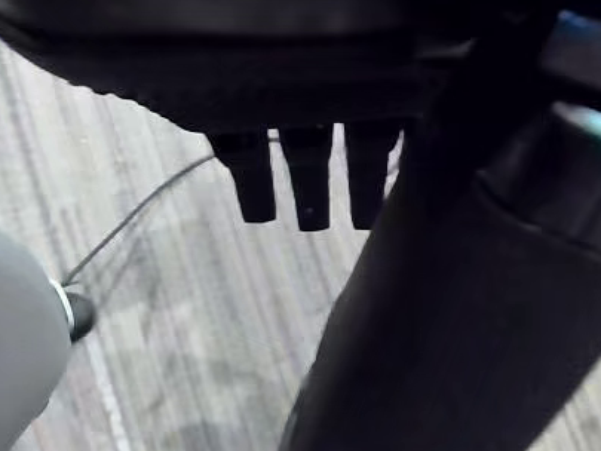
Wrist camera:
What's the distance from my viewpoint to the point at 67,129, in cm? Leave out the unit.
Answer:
63
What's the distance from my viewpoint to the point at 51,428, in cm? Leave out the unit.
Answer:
56
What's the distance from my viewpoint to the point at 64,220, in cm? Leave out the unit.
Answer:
61
